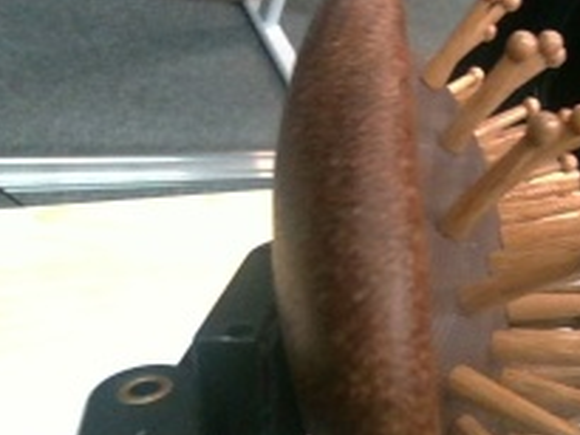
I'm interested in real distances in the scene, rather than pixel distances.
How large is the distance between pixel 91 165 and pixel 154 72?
0.349 metres

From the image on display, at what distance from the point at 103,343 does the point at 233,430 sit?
0.705ft

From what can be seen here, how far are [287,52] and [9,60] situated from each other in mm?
621

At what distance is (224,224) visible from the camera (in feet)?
1.221

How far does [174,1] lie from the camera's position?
5.621 ft

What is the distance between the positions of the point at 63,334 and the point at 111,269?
0.054 meters

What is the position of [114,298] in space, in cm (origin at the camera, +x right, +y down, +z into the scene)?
(-8.2, 3.9, 30.9)

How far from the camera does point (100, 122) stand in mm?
1318

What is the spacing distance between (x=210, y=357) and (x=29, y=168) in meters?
1.199

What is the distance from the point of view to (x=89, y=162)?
4.045 ft

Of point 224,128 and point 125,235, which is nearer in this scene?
point 125,235

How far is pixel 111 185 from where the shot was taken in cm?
121.8

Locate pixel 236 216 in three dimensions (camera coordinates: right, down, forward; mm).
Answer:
(-30, 0, 380)

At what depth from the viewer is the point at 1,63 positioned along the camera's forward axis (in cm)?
135.5

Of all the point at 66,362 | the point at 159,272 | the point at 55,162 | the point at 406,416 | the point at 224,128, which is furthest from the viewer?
the point at 224,128

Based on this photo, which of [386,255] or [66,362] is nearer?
[386,255]

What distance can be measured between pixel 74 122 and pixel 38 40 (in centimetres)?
26.4

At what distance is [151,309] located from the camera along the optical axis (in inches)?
11.87

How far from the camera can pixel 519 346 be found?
7.7 cm

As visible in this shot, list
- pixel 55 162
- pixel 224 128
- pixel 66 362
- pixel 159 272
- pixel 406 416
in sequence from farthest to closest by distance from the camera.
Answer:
1. pixel 224 128
2. pixel 55 162
3. pixel 159 272
4. pixel 66 362
5. pixel 406 416

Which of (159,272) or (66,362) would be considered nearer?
(66,362)

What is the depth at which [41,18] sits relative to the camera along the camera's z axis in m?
1.500

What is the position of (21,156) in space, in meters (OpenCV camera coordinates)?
(-0.471, -0.105, 1.204)
